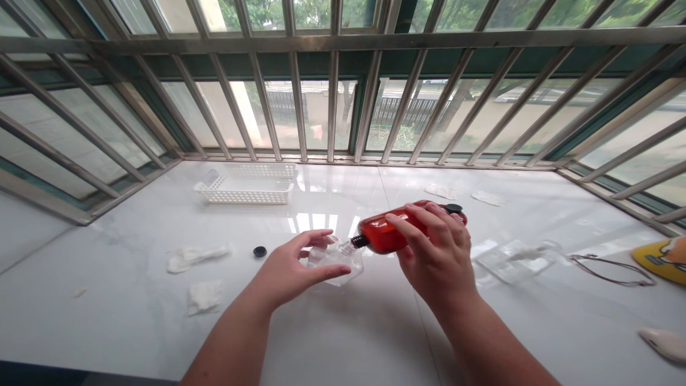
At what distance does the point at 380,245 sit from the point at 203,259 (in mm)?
363

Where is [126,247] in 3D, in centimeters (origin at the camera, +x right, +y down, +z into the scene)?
(-49.9, 16.5, 36.6)

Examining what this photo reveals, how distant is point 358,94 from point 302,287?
0.652 metres

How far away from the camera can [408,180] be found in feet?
2.471

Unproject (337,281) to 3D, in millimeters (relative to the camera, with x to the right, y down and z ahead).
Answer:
(-11, 189, 304)

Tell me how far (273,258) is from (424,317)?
27.8 cm

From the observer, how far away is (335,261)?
30.4 cm

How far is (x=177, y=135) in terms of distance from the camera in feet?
2.143

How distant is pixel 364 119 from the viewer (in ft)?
1.855

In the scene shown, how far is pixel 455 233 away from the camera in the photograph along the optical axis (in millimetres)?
258

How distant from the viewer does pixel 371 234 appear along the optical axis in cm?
27.4

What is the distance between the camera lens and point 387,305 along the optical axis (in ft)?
1.055

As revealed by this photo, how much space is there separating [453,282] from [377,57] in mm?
591

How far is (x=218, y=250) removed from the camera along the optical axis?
0.359 meters

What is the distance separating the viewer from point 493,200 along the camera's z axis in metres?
0.580

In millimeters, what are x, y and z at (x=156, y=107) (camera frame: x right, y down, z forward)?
(-638, -384, 550)
